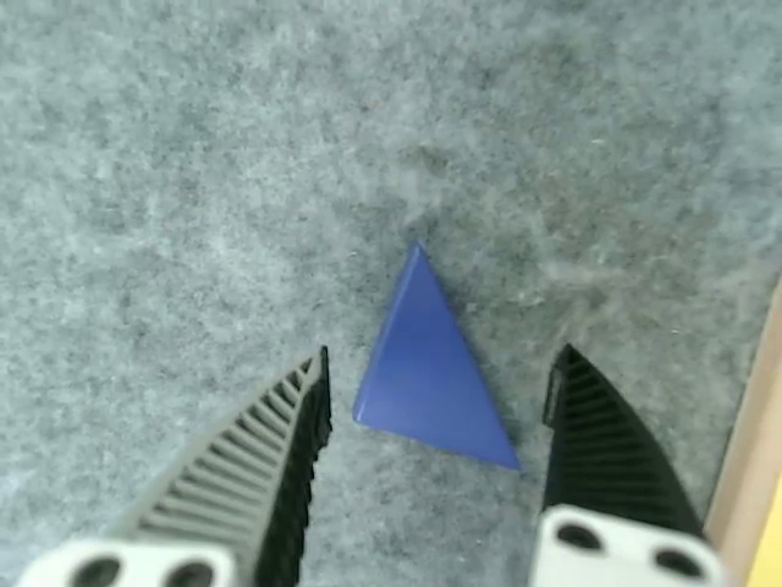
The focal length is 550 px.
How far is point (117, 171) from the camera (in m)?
0.136
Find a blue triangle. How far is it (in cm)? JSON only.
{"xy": [422, 391], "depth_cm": 14.3}
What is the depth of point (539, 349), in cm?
15.1
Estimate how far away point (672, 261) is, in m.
0.148
